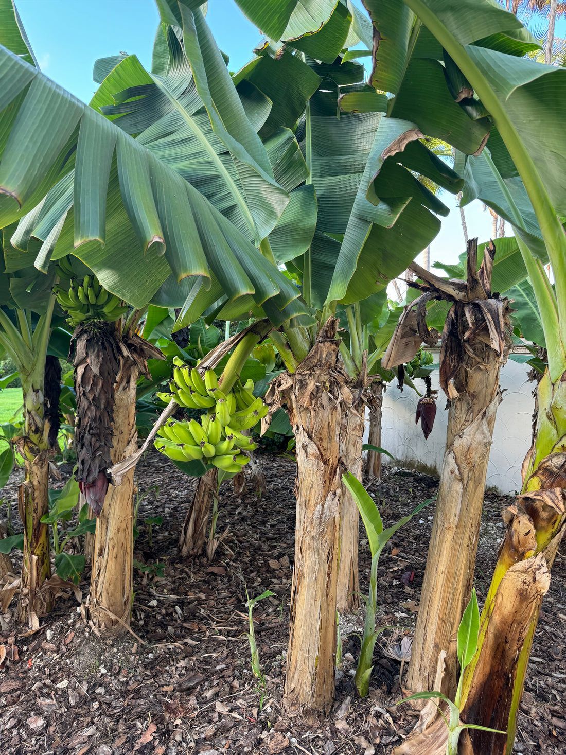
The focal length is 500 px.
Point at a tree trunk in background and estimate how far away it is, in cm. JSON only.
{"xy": [461, 454], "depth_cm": 176.4}
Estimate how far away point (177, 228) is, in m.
1.320
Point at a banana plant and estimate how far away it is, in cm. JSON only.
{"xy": [376, 550], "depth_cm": 185.2}
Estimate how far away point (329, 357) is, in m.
1.735
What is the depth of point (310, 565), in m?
1.794
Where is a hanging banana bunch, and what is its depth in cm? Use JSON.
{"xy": [212, 423], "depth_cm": 163.8}
